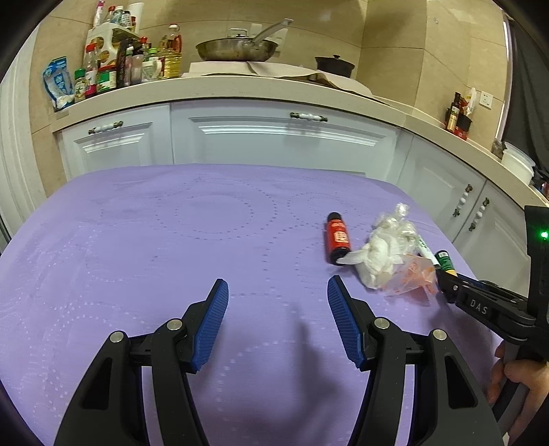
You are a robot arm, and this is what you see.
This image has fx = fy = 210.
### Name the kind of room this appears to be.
A kitchen.

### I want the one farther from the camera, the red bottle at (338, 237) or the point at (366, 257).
red bottle at (338, 237)

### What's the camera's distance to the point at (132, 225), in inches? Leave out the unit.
8.3

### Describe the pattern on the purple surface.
Speckled, with a few pale scuffs.

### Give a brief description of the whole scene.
A purple speckled surface fills the middle of the view, with crumpled plastic and a few small items grouped on its right side. Behind it, a curved counter with pale cabinets holds a metal pan, a dark pot and a cluster of bottles. Dark gripper fingers reach in from the bottom, and a black device is visible at the right.

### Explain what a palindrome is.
A palindrome is a word or phrase that reads the same forwards and backwards, such as "level".

